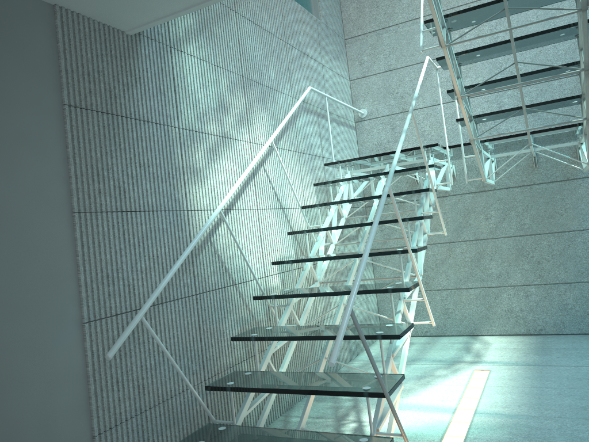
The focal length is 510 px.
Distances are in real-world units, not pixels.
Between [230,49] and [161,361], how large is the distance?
5.88ft

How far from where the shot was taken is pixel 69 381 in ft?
5.82

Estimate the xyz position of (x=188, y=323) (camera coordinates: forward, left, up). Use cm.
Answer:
(235, 49, -55)

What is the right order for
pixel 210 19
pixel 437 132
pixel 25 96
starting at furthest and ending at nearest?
pixel 437 132 → pixel 210 19 → pixel 25 96

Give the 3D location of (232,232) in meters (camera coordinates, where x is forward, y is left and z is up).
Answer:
(2.59, 0.31, -0.15)

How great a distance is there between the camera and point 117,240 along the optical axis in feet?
6.67

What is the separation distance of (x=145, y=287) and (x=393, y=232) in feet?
9.70

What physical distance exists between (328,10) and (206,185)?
2674mm

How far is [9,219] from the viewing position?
5.43 ft

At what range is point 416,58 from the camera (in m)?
4.57

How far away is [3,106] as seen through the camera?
1688mm

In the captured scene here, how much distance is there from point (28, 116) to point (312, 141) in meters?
2.38

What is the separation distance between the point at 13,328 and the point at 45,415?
31 cm

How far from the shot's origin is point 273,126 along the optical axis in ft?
11.0

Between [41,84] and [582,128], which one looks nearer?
[41,84]

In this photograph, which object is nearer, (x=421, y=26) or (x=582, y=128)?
(x=421, y=26)

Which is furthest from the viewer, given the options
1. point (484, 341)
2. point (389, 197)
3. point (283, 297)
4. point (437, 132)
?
point (437, 132)

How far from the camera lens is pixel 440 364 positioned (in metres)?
3.62

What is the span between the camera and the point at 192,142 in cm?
256

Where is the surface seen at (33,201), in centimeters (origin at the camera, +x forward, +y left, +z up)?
(174, 89, 1)

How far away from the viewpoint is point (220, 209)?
2515 mm

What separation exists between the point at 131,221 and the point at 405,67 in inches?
129

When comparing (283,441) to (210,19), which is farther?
(210,19)
